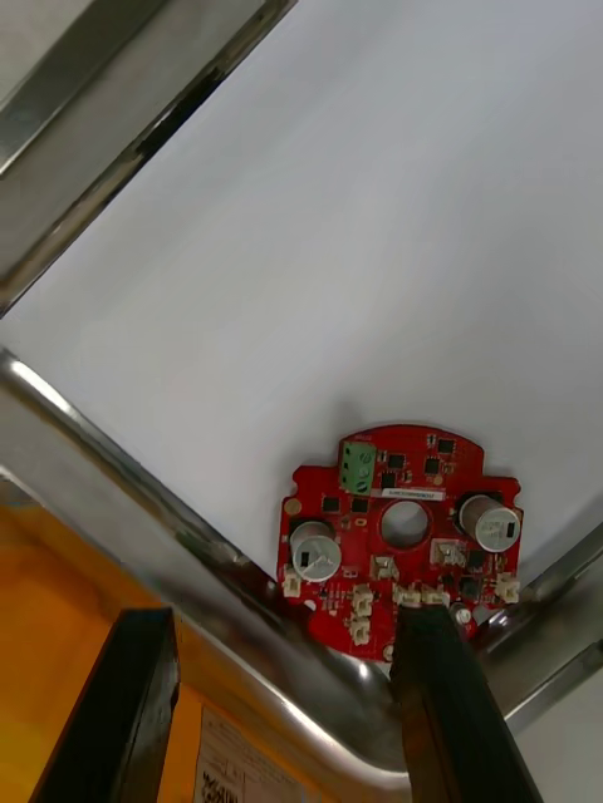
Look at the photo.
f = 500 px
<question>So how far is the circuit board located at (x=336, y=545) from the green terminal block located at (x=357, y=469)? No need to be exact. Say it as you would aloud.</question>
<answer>One inch.</answer>
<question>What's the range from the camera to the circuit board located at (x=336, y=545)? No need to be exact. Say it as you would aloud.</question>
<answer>Six inches.</answer>
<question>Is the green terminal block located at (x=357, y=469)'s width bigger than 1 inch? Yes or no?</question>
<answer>No.</answer>
